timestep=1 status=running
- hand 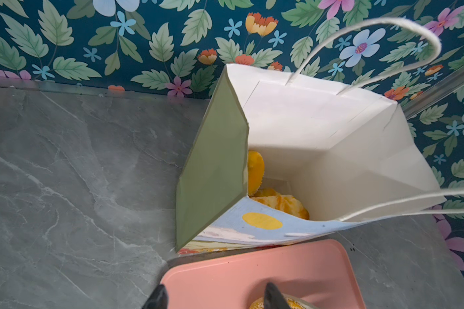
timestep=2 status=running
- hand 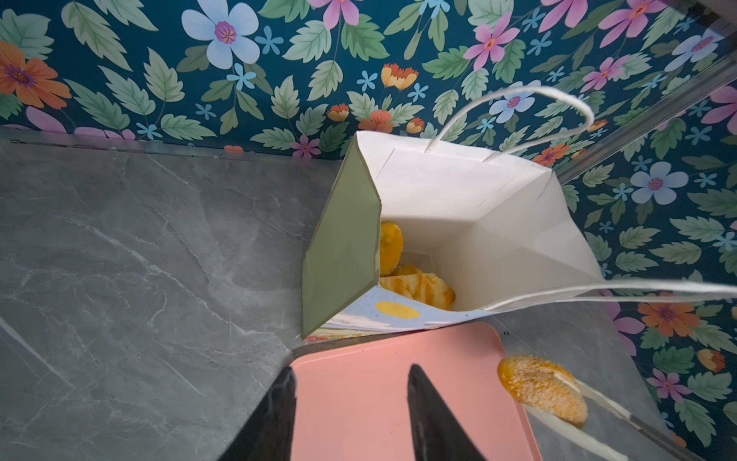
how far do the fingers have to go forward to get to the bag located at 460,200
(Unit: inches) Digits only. 8.8
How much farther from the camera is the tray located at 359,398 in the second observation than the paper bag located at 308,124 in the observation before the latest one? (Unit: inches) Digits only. 3.3
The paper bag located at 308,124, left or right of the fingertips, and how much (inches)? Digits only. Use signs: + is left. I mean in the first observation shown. -4.7
